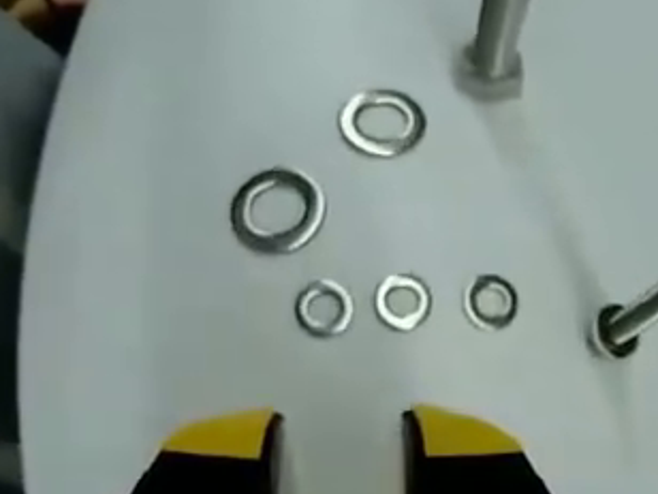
For a two-finger grasp, how wide is the small washer at pixel (400,300)?
=> 19 mm.
How far is the small washer at pixel (400,300) from where the picture was taken?
a. 96 mm b. 62 mm c. 149 mm
=> c
